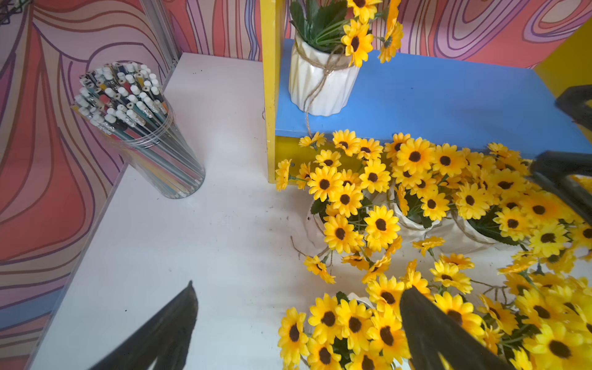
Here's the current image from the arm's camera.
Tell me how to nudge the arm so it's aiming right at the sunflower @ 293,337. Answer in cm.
left: 0.4 centimeters, down: 11.1 centimeters
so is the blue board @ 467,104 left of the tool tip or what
no
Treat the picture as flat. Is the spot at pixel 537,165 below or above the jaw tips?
above
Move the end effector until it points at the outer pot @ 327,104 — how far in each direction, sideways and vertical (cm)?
right: 4.0 centimeters, up: 5.0 centimeters
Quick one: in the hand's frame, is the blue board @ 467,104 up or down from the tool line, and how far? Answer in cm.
up: 4.2 centimeters
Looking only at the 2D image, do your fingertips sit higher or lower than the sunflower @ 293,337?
higher
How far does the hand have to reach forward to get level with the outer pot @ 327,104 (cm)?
22.3 centimeters
